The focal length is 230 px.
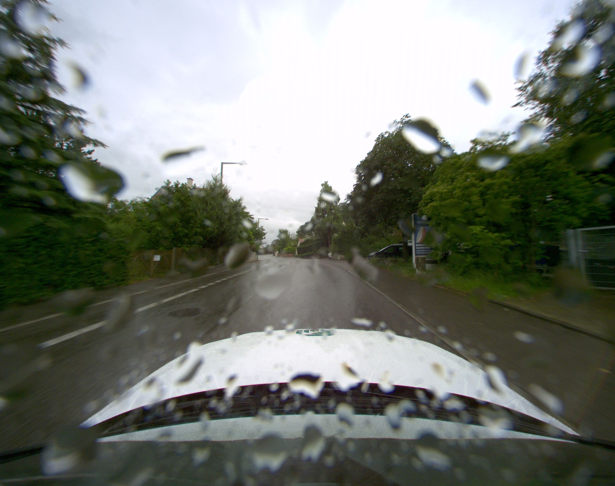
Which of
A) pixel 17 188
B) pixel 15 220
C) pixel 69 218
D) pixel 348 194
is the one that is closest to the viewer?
pixel 15 220

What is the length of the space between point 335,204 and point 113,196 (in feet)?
120

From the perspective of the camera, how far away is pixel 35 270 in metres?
5.77

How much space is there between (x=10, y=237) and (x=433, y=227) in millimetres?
12549

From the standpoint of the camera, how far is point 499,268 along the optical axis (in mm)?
7447

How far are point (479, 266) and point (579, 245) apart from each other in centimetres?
249

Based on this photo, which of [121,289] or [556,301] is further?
[121,289]

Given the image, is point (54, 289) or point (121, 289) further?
point (121, 289)

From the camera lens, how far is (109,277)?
7.83 meters

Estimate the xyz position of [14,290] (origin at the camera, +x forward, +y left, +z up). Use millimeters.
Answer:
(5263, 6806, -1103)

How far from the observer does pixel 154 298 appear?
21.0 ft

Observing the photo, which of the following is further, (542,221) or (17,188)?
(542,221)

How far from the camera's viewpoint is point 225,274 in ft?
40.5

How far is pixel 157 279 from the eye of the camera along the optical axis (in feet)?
32.5

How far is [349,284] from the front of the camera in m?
8.51

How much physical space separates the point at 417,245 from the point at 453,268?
2808 millimetres

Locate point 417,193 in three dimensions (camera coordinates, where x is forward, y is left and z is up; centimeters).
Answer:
(1124, -516, 230)

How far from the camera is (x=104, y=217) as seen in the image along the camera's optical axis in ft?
24.7

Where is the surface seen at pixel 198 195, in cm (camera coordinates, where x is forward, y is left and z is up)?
(1432, 707, 284)

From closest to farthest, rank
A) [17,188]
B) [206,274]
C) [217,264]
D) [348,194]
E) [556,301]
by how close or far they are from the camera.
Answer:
[556,301], [17,188], [206,274], [217,264], [348,194]

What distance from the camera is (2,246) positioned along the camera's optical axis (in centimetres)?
513

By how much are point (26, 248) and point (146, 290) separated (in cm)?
286

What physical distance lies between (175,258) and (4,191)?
257 inches
